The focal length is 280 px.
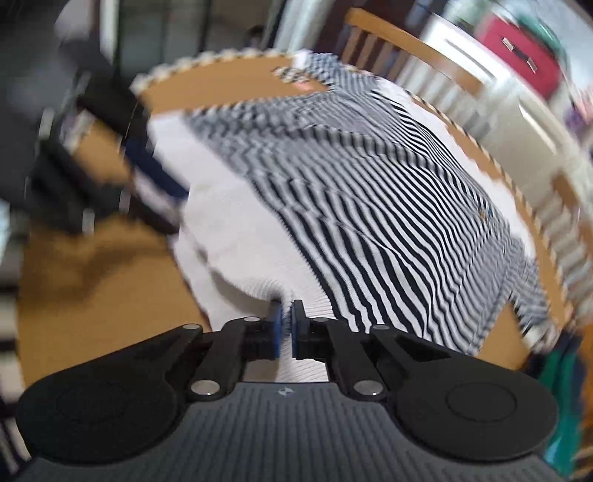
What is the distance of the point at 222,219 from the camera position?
0.203 metres

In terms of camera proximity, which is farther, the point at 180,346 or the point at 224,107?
the point at 224,107

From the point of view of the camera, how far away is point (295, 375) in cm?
15.0

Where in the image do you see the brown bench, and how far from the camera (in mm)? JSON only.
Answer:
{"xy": [99, 274], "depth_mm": 153}

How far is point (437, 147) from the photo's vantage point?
40.8cm

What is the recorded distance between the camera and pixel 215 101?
11.29 inches

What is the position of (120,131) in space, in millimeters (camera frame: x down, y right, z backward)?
(-70, -103, -131)

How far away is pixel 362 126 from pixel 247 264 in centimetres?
26.9

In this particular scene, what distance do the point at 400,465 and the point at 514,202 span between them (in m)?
0.592

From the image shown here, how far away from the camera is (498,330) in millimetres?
248

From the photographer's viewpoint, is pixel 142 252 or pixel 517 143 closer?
pixel 142 252

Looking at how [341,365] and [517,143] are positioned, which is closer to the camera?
[341,365]

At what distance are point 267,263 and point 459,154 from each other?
455mm

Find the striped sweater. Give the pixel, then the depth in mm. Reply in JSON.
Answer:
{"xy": [389, 208], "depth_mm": 272}

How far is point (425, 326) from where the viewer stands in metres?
0.211

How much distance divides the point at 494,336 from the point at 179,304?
31.5cm

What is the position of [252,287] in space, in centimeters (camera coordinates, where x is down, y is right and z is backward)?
(2.5, -2.6, -17.7)

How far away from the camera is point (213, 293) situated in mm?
174

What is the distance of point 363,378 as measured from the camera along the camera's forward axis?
61 mm
